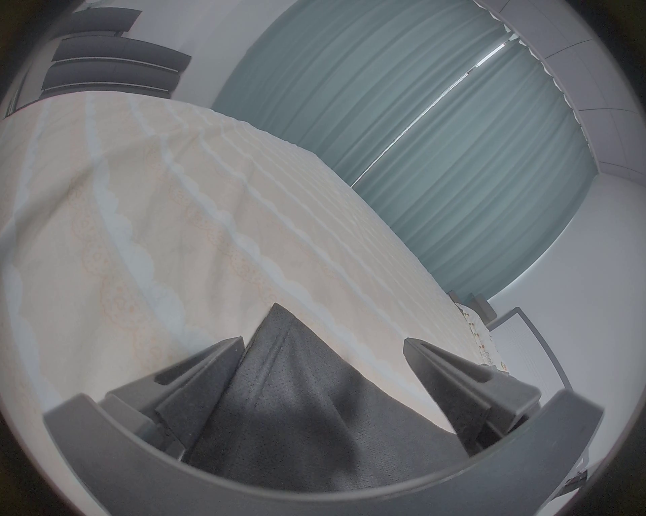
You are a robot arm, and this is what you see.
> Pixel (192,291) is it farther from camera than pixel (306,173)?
Nope.
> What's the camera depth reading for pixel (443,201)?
Along the camera's viewing axis, pixel (443,201) is 1088 mm out.
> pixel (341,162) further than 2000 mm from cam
Nope.
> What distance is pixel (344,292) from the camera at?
The camera sees pixel (344,292) at a depth of 180 mm.
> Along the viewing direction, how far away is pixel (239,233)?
Pixel (239,233) has a depth from the camera of 131 mm.
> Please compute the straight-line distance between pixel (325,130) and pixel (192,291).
The vector from pixel (325,130) to pixel (192,291) has a length of 1411 mm.
